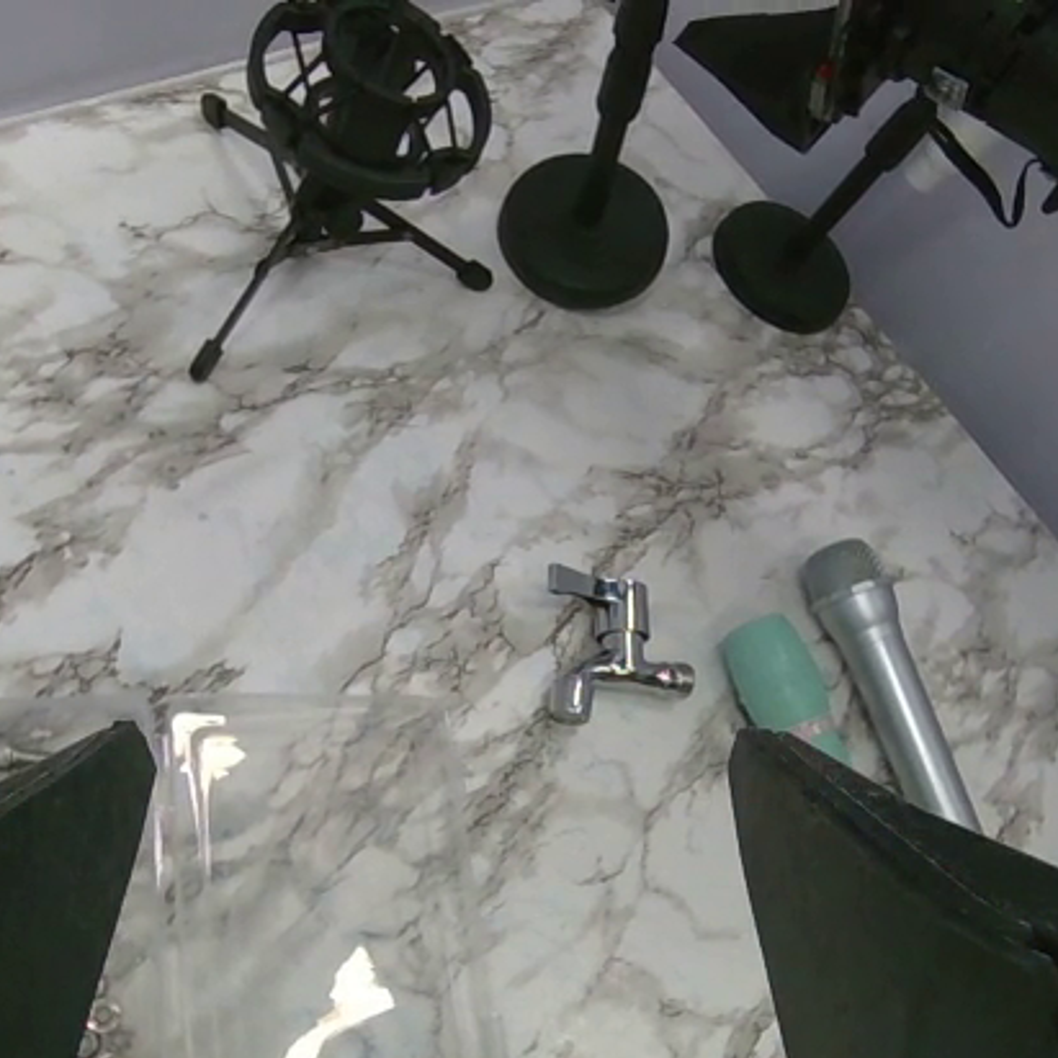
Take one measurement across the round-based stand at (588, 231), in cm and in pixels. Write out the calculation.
True size ≈ 11.2 cm
Endpoints: (498, 231), (668, 231)
Apparent size = 668 - 498 = 170 px
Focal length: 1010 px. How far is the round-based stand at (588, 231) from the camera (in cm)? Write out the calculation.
Depth = focal length × true size / apparent size = 1010 × 11.2 / 170 = 66.5 cm
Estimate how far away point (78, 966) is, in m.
0.124
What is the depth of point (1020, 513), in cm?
73.1
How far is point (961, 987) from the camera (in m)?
0.078
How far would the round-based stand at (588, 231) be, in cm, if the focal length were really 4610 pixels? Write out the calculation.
Depth = focal length × true size / apparent size = 4610 × 11.2 / 170 = 303.7 cm
